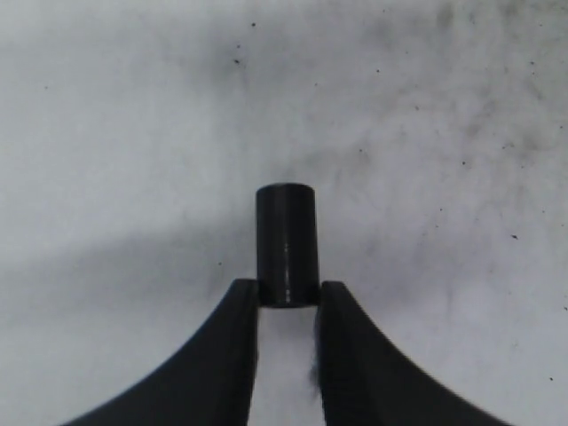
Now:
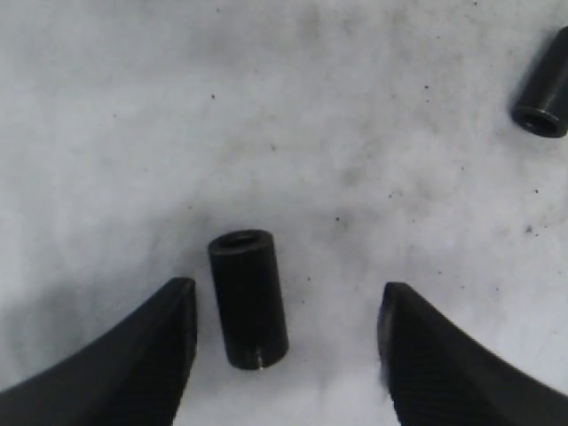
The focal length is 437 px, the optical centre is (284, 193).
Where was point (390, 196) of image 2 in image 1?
[504, 147]
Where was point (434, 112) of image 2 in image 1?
[538, 82]
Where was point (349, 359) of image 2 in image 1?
[471, 276]
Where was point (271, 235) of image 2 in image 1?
moved
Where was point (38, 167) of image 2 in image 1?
[269, 119]
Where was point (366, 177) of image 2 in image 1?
[486, 131]
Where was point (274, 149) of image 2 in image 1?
[418, 109]
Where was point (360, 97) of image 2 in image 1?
[481, 70]
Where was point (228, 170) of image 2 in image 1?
[386, 124]
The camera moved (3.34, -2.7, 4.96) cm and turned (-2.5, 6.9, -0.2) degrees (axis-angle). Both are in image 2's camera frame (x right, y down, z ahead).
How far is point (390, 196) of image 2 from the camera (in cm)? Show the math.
Same point in image 1: (504, 147)
Lens distortion: small
With the camera's turn undone = (504, 147) rotated by (2.5, -6.9, 0.2) degrees = (443, 131)
Disparity in y = 131 - 196 = -65 px
Pixels from centre = 131 - 193 = -62 px
Depth = (focal length * move down - pixels from centre * move ahead) / disparity = (437 * (-2.7) - (-62) * 4.96) / (-65) = (-1179.9 - (-307.52)) / (-65) = -872.38 / (-65) = 13.4 cm
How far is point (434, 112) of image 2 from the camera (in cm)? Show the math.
Same point in image 1: (538, 82)
Lens distortion: small
With the camera's turn undone = (538, 82) rotated by (2.5, -6.9, 0.2) degrees = (475, 69)
Disparity in y = 69 - 112 = -43 px
Pixels from centre = 69 - 193 = -124 px
Depth = (focal length * move down - pixels from centre * move ahead) / disparity = (437 * (-2.7) - (-124) * 4.96) / (-43) = (-1179.9 - (-615.04)) / (-43) = -564.86 / (-43) = 13.1 cm
